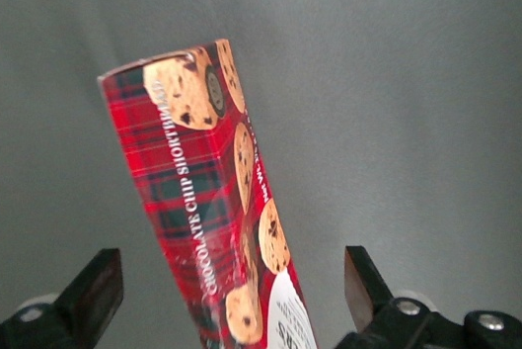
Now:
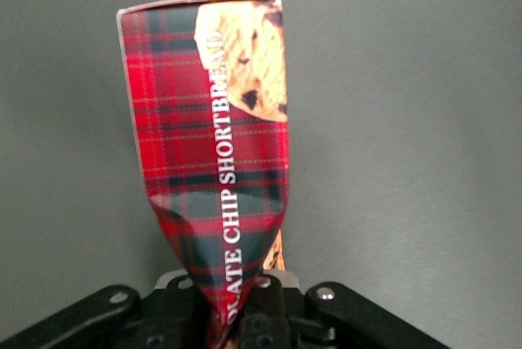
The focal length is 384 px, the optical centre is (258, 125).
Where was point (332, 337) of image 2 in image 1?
on the gripper
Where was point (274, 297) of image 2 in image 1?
on the gripper
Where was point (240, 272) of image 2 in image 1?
moved
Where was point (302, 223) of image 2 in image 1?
[275, 194]
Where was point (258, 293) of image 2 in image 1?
on the gripper
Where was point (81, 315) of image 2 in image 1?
on the gripper
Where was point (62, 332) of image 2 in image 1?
on the gripper
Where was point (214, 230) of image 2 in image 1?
moved
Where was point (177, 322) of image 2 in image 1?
on the gripper
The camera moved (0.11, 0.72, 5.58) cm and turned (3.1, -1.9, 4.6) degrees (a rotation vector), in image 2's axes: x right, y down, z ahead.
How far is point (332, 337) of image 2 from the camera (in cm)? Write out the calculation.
Match in image 1: it moves with the camera, so can't triangulate
Estimated depth ≈ 10.4 cm
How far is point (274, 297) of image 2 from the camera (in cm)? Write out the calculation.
Match in image 1: it moves with the camera, so can't triangulate
Estimated depth ≈ 10.8 cm
